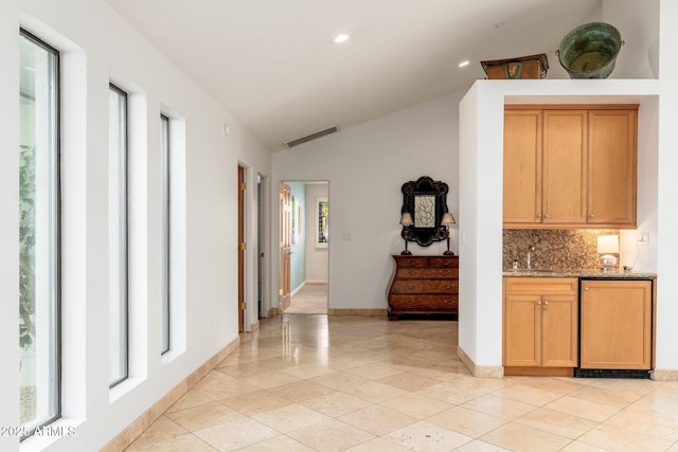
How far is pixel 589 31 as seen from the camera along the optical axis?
429 centimetres

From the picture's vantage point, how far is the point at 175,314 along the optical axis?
3953 millimetres

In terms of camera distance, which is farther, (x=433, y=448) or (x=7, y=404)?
(x=433, y=448)

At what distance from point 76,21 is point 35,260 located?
1130 mm

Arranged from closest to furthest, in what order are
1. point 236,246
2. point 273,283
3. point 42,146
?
1. point 42,146
2. point 236,246
3. point 273,283

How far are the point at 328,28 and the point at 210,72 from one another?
98cm

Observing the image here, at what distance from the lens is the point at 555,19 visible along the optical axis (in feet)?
17.2

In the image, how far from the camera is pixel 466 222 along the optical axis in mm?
4773

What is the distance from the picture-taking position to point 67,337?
251cm

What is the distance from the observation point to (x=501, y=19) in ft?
15.9

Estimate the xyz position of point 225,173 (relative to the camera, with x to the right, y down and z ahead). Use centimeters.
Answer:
(-112, -52, 509)

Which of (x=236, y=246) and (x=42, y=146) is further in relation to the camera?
(x=236, y=246)

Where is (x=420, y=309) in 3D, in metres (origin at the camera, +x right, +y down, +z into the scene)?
(1.13, 1.17, 7.20)

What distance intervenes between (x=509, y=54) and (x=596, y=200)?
2326mm

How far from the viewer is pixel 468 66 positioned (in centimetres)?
632

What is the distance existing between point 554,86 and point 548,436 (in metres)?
2.79

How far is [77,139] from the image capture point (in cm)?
252

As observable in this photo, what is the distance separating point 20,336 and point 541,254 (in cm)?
435

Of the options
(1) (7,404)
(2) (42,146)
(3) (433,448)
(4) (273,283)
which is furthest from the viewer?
(4) (273,283)

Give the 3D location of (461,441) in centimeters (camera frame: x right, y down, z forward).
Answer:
(71, 126, 301)

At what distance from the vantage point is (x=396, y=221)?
7.66 metres

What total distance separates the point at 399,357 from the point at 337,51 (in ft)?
9.69

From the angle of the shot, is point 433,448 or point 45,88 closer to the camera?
point 45,88
